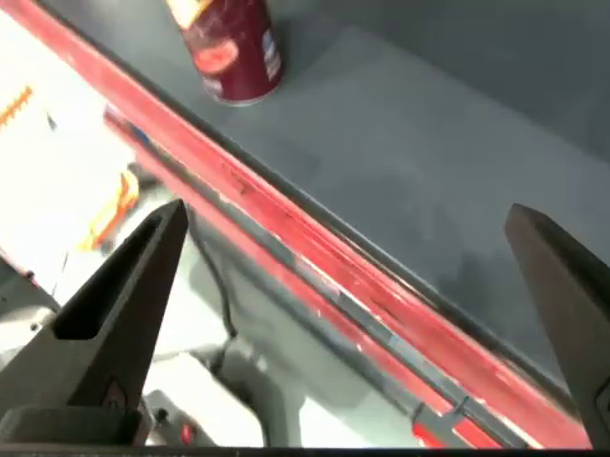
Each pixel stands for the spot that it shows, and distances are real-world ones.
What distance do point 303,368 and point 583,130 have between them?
2.963 ft

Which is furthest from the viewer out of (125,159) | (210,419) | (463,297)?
(125,159)

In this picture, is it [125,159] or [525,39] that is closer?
[525,39]

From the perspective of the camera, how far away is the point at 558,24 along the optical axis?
1.007 ft

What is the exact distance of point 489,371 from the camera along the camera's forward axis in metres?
0.237

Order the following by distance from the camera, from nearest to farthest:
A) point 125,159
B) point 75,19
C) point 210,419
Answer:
1. point 75,19
2. point 210,419
3. point 125,159

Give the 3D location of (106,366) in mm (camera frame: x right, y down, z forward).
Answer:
(-37, 25, 78)

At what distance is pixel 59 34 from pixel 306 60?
8.64 inches

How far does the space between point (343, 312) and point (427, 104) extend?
417 millimetres

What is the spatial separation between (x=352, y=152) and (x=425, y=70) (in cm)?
8.9

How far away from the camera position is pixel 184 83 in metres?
0.329

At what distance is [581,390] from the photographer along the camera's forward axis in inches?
3.46

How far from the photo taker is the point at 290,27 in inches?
13.36

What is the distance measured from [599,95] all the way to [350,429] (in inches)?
35.74

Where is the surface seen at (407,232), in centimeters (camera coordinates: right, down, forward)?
(6.6, 0.3, 26.4)

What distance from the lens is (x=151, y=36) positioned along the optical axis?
0.351m

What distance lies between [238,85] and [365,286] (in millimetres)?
169

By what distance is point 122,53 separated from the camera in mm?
347

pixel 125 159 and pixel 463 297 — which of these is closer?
pixel 463 297

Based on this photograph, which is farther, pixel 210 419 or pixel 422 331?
pixel 210 419

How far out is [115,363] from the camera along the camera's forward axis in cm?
8.1

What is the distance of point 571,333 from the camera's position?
0.092m

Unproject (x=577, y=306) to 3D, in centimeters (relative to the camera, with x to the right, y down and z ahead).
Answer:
(6.0, 1.7, 8.9)
